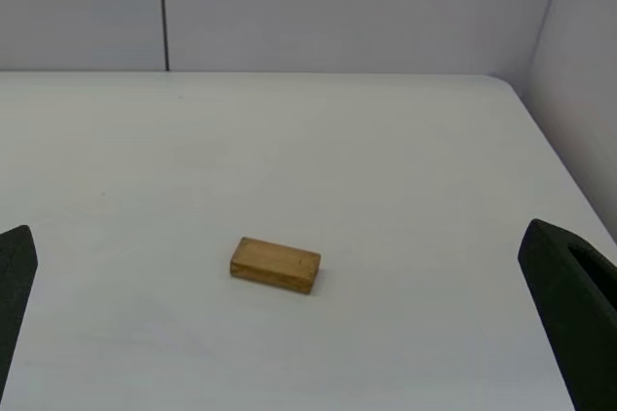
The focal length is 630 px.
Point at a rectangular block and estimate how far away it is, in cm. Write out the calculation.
Position in the image: (276, 264)
Edge pixels: (232, 254), (316, 275)
Size in the image = √((316 - 232)² + (275 - 254)²) = 87 px
Physical size ≈ 6.0 cm
Depth = focal length × physical size / size in the image = 630 × 6.0 / 87 = 43.4 cm
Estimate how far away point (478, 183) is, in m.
0.525
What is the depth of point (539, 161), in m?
0.551
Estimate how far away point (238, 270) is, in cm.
43.4
